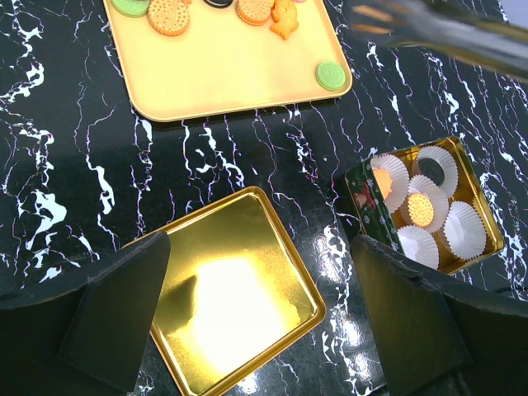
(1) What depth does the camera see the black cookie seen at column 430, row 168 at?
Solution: 46.0 cm
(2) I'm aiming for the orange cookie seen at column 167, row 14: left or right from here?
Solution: left
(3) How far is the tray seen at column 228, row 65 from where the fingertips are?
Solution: 33.4 cm
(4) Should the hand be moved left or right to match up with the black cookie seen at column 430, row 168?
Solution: right
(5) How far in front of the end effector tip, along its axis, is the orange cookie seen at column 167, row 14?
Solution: 34.7 cm
